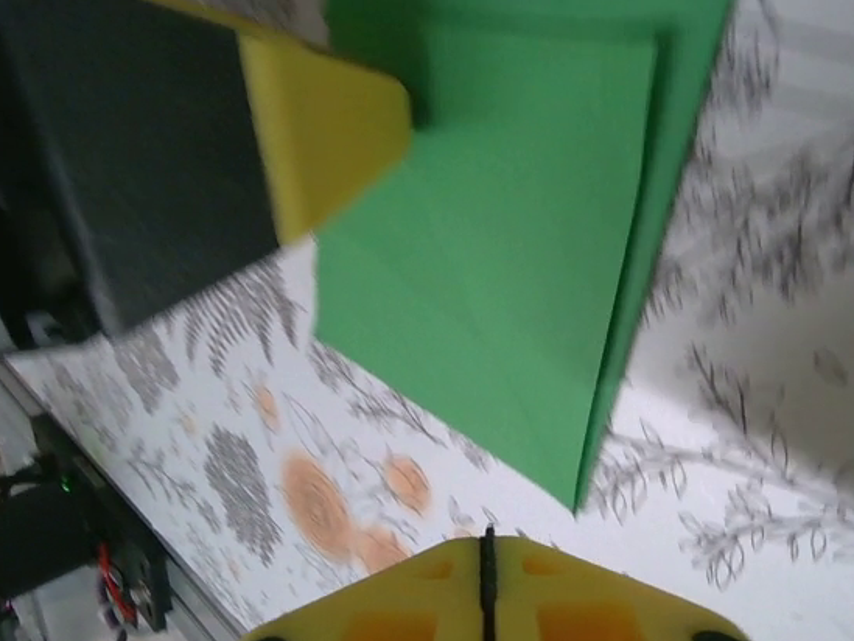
[INFO] remaining fingertip advance to the green sheet at (484, 287): 0.060 m
[INFO] vertical gripper jog to the green sheet at (484, 287) in wrist frame: up: 0.023 m
